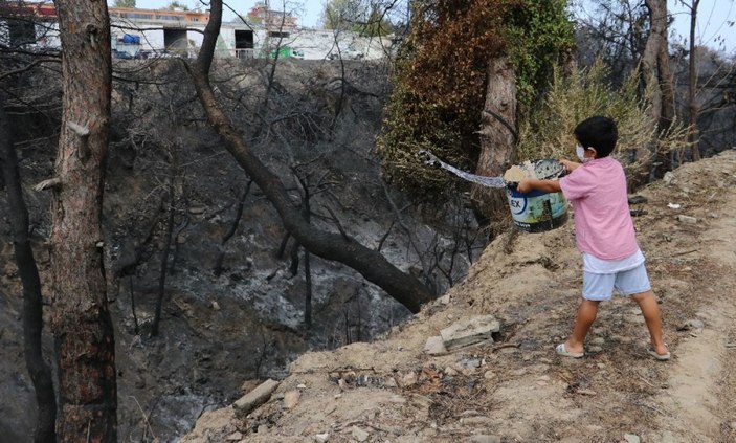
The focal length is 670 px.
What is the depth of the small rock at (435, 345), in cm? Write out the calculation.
Opposite edges: (424, 350), (447, 350)
Real size: about 15.7 cm
Size in the image = 447 - 424 = 23 px
Depth = focal length * real size / size in the image = 670 * 15.7 / 23 = 457.3 cm
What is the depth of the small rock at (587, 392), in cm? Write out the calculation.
Opposite edges: (575, 391), (596, 393)
Real size: about 11.4 cm
Size in the image = sqrt((596 - 575)^2 + (393 - 391)^2) = 21 px
Depth = focal length * real size / size in the image = 670 * 11.4 / 21 = 363.7 cm
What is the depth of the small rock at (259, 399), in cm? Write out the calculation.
Opposite edges: (234, 412), (279, 382)
Real size: about 31.6 cm
Size in the image = sqrt((279 - 234)^2 + (412 - 382)^2) = 54 px
Depth = focal length * real size / size in the image = 670 * 31.6 / 54 = 392.1 cm
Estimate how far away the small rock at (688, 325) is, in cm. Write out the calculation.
Opposite edges: (676, 327), (703, 323)
Real size: about 18.0 cm
Size in the image = sqrt((703 - 676)^2 + (327 - 323)^2) = 27 px
Depth = focal length * real size / size in the image = 670 * 18.0 / 27 = 446.7 cm
